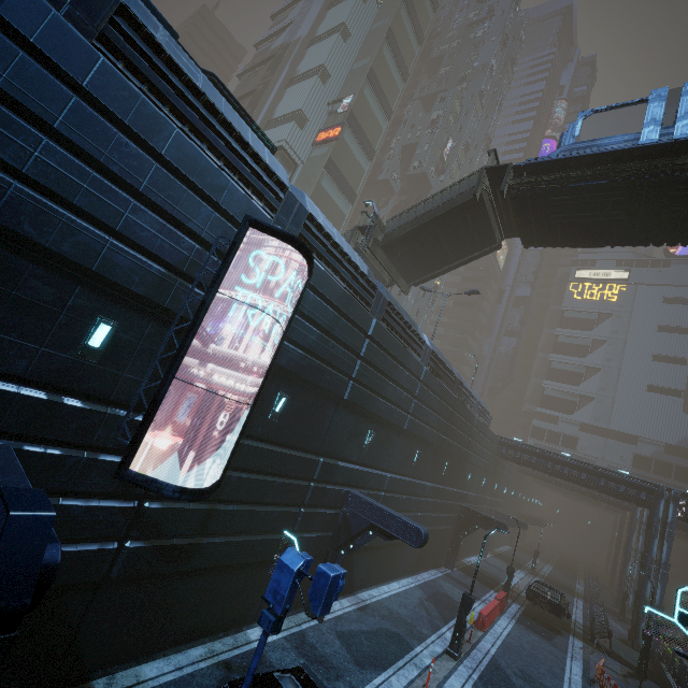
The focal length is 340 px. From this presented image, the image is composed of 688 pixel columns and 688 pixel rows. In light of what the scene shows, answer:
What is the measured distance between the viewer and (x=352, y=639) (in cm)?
1327

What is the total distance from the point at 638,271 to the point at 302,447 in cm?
8638

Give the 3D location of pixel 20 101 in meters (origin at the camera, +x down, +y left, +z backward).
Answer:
(-3.90, 5.19, -5.53)

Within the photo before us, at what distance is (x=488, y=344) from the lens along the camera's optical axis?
72.8 meters

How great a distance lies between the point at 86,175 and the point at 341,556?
48.6 ft

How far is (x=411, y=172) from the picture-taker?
47.5 m

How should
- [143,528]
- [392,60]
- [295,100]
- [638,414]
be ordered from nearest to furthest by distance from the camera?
[143,528] < [295,100] < [392,60] < [638,414]

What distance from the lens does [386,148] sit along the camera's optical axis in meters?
52.2

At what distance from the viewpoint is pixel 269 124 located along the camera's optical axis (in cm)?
3678

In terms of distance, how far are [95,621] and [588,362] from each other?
81496mm

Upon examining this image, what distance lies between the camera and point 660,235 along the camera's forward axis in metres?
15.4

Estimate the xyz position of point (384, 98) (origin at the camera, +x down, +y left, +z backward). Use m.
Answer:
(-27.67, -4.54, -38.75)

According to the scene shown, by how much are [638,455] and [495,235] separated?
63052mm

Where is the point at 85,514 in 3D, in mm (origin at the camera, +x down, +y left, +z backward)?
(3554, 5393, -7176)

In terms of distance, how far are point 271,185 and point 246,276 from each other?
2781 millimetres

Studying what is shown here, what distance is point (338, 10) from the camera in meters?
38.3

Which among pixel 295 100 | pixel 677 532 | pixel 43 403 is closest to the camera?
pixel 43 403

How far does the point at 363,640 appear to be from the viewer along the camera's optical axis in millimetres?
13492

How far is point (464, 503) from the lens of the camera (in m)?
29.5

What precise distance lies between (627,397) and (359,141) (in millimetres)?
64995

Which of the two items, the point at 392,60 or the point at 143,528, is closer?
the point at 143,528

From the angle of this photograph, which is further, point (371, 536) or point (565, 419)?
point (565, 419)

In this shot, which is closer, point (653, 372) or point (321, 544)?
point (321, 544)
